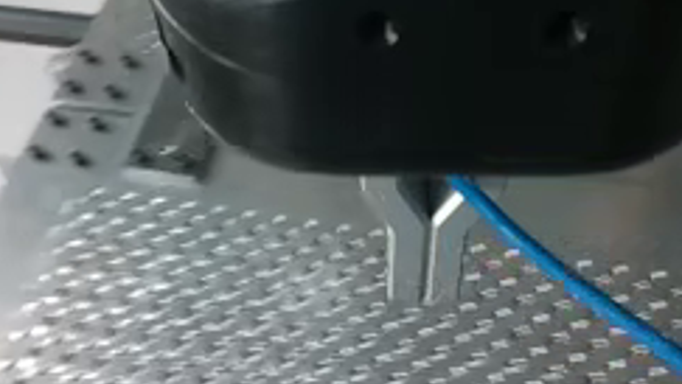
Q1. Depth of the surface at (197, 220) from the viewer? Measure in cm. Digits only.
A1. 52.4

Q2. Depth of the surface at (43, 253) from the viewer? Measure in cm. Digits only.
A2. 51.9

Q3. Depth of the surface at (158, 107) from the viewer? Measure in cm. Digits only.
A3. 57.7

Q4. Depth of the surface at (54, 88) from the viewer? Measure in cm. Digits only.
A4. 60.1

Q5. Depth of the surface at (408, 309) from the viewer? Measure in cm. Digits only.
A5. 47.0

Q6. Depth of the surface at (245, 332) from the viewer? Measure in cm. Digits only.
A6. 47.2

